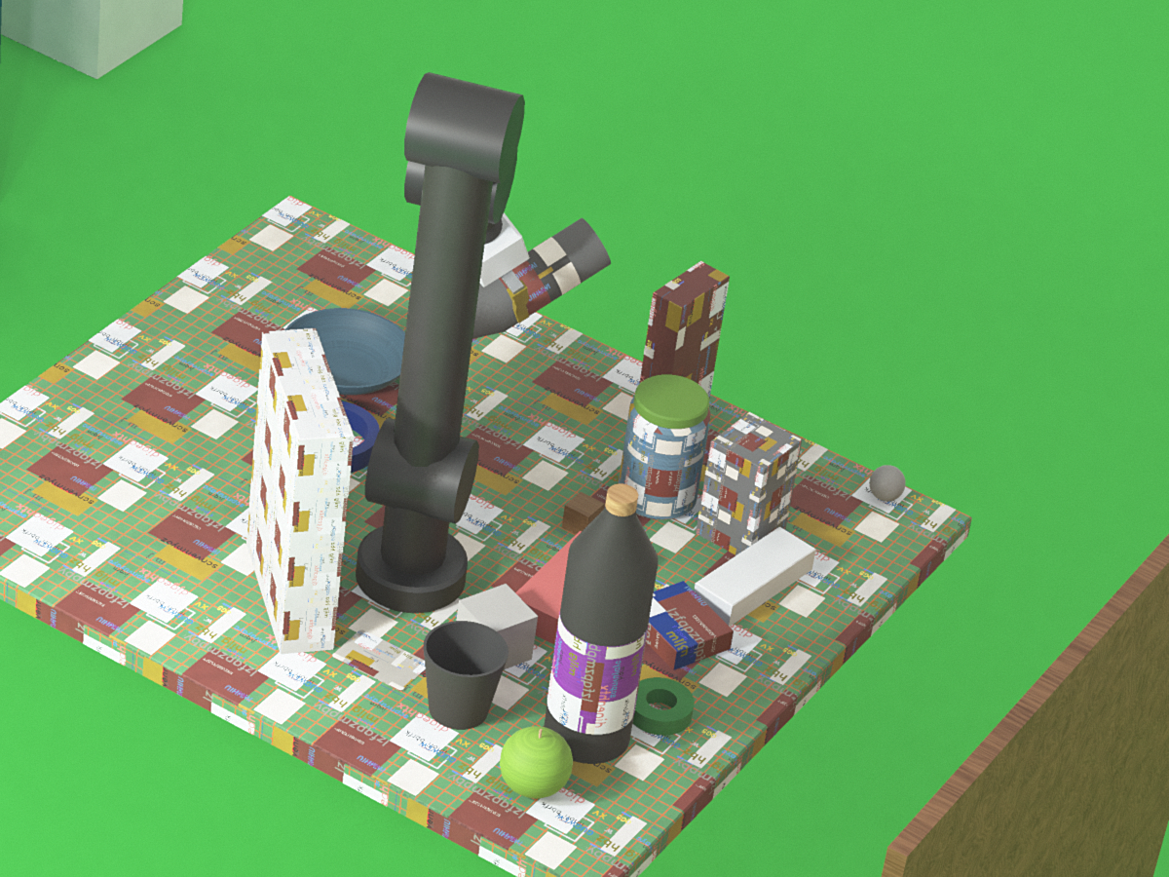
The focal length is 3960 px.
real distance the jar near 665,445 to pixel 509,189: 0.3 m
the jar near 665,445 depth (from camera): 4.2 m
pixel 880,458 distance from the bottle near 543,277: 1.6 m
